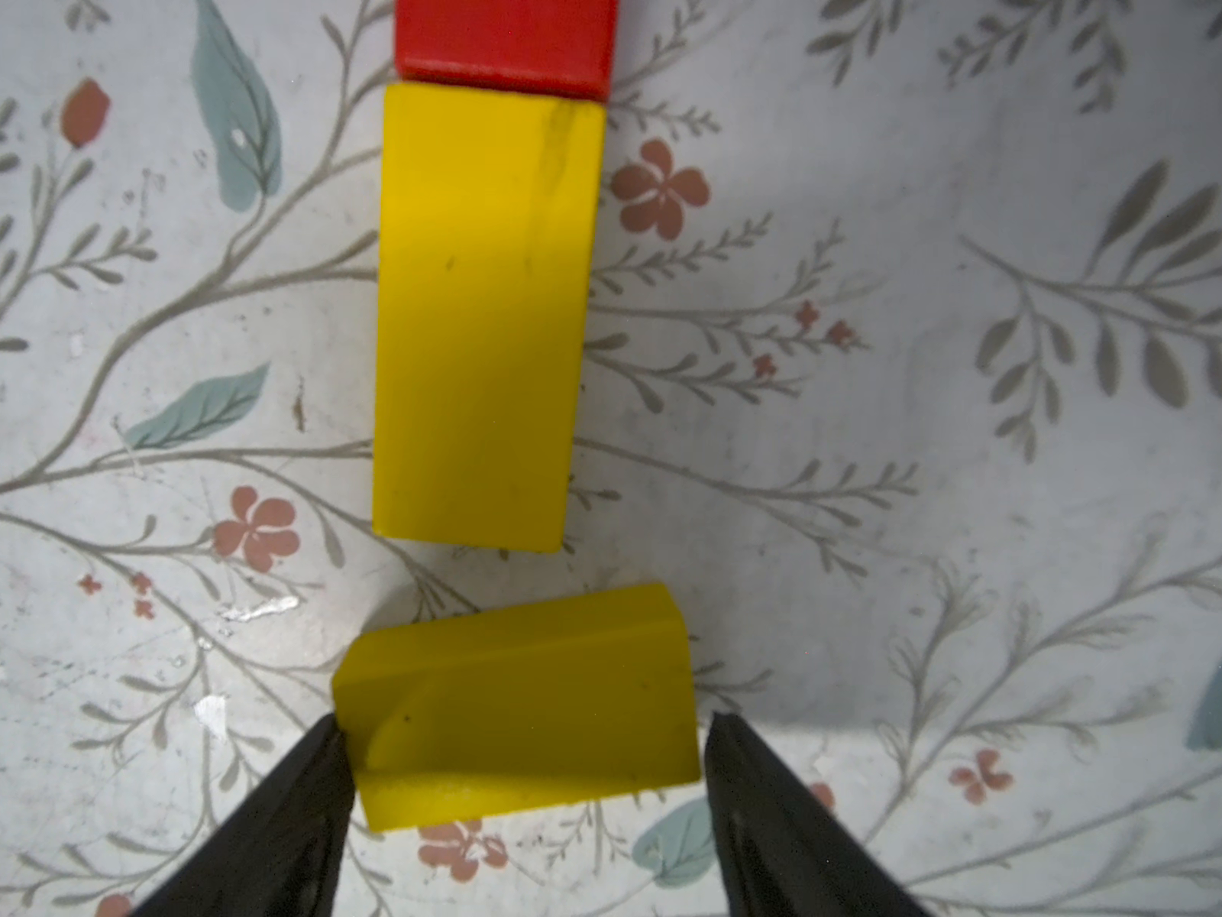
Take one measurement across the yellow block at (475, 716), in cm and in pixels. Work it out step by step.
Physical size ≈ 5.8 cm
Edge pixels: (346, 738), (691, 680)
Size in pixels = √((691 − 346)² + (738 − 680)²) = 350 px
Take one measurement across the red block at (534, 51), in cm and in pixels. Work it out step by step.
Physical size ≈ 2.9 cm
Edge pixels: (396, 51), (612, 51)
Size in pixels = 612 − 396 = 216 px
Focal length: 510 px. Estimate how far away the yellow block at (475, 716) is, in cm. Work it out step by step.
Depth = focal length × physical size ÷ size in pixels = 510 × 5.8 ÷ 350 = 8.5 cm
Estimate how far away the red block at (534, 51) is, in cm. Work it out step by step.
Depth = focal length × physical size ÷ size in pixels = 510 × 2.9 ÷ 216 = 6.8 cm
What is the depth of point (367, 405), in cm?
9.2
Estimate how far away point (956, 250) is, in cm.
8.6
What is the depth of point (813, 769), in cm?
10.7
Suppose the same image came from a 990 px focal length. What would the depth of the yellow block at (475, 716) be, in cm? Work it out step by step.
Depth = focal length × physical size ÷ size in pixels = 990 × 5.8 ÷ 350 = 16.4 cm
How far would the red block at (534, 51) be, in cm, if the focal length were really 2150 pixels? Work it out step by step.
Depth = focal length × physical size ÷ size in pixels = 2150 × 2.9 ÷ 216 = 28.9 cm
